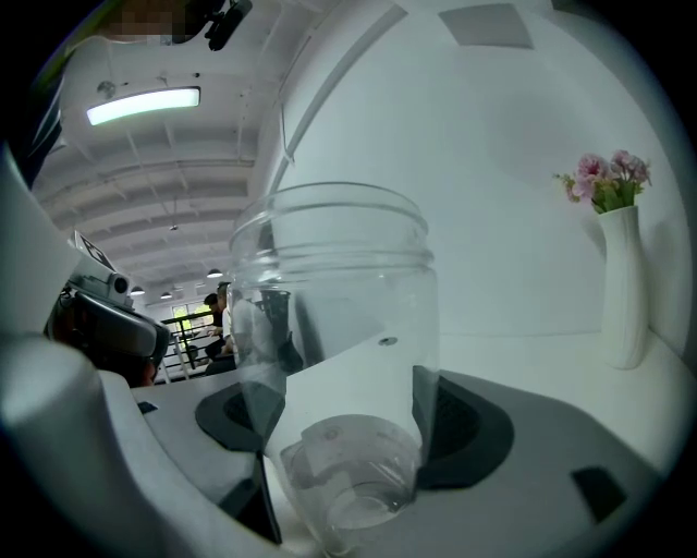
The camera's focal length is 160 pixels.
Any idea how far the point at (x=278, y=172) is from the point at (x=481, y=293)? Measure in cm. Answer: That's roughly 171.4 cm.
Any idea how far the point at (x=401, y=147) is from the point at (x=351, y=142)? Measure in cm. Answer: That's roughly 29.1 cm.
Any idea how far the point at (x=469, y=184) is from the point at (x=195, y=269)? Measure in cm. Answer: That's roughly 717.9 cm.
Check whether the distance from the camera to the point at (x=401, y=147) is below 90 cm. Write 1 for yes and 0 for no. Answer: 1
